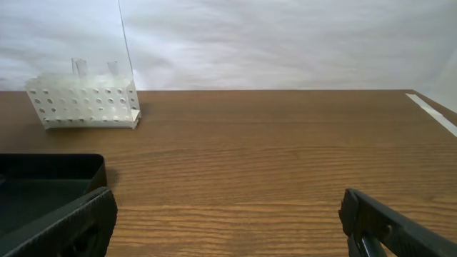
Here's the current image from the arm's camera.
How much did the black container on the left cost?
I can't tell the black container's price from a photo.
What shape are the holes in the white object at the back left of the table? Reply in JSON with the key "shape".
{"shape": "round"}
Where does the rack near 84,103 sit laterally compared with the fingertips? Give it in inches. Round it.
Left: 11 in
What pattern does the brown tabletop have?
Wood grain
